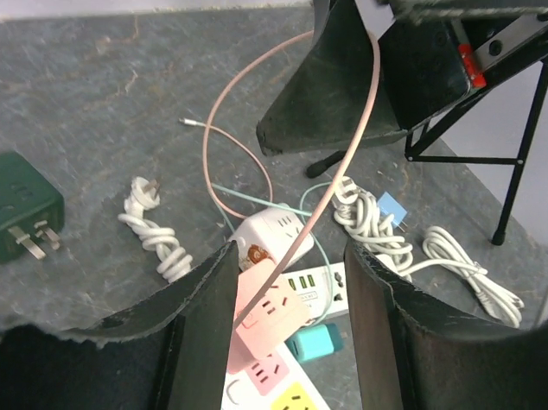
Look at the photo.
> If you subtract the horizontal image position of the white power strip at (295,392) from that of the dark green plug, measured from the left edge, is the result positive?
no
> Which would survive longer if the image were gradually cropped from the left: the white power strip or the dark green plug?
the white power strip
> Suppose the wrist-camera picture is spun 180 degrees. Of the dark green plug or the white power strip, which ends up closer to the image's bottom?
the dark green plug
